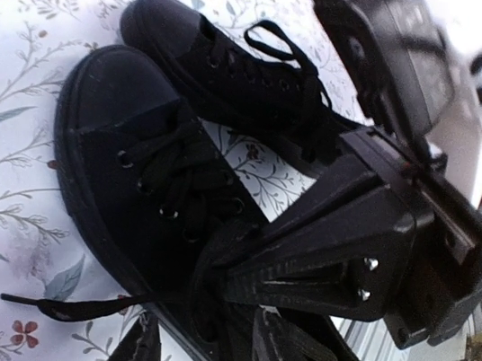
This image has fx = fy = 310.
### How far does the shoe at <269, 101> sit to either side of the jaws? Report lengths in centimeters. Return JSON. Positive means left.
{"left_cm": -4.7}

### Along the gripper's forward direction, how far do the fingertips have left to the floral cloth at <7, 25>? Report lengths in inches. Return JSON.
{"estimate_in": 5.0}

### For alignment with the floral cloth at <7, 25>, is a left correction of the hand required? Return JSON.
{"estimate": true}

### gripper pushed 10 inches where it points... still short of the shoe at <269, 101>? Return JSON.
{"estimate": false}

